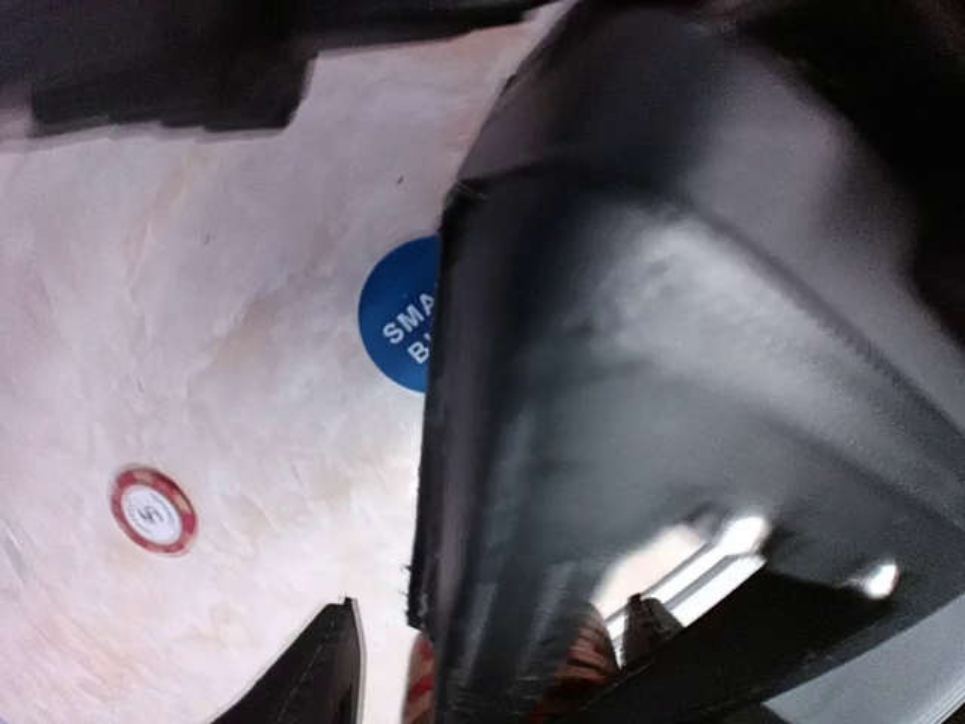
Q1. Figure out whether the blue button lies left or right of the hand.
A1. left

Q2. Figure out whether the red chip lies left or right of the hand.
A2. left

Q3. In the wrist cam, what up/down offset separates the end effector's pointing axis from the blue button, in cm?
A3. 3.5 up

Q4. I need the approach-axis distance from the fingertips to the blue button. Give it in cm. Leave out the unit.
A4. 8.7

